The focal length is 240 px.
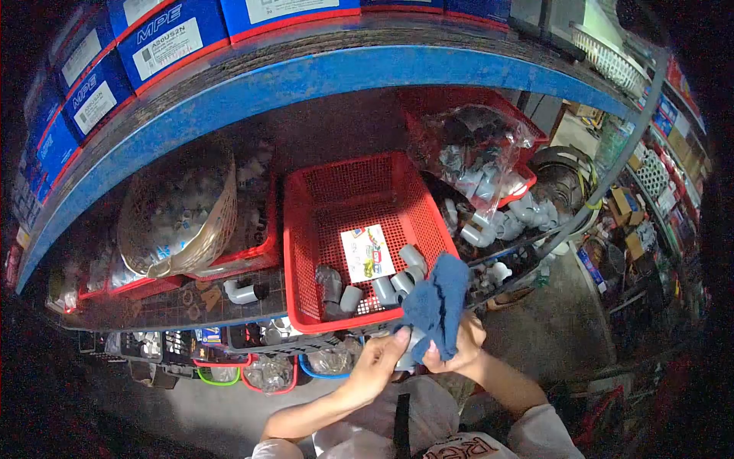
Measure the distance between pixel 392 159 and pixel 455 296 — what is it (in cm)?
42.0

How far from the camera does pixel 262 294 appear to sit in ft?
1.446

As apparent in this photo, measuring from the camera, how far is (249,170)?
45.2cm

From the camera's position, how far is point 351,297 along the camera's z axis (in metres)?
0.407

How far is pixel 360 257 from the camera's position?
47.9 cm

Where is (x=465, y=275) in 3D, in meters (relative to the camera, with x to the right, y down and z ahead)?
(0.101, 0.041, 0.206)

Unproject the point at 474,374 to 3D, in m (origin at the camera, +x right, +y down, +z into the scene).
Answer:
(0.144, 0.179, 0.230)

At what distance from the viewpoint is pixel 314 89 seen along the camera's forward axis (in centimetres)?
12.0

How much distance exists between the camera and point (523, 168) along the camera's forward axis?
1.643ft

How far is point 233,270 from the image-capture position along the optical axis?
455 mm

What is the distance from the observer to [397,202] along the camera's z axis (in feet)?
1.786

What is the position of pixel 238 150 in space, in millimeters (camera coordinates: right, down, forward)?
(-269, -182, 446)

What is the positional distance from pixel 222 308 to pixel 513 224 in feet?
2.262

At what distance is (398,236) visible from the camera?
50.3 cm
